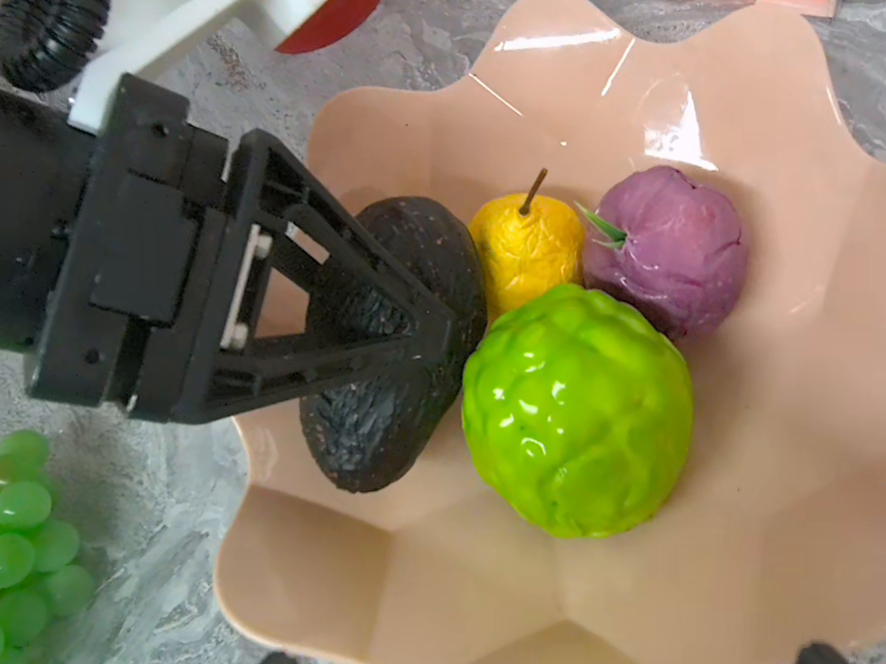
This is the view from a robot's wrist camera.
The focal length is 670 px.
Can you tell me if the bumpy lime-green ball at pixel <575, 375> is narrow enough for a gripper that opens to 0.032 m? Nope.
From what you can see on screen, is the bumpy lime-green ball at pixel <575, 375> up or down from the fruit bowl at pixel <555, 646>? up
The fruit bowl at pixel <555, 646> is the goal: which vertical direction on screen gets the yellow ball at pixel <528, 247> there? down
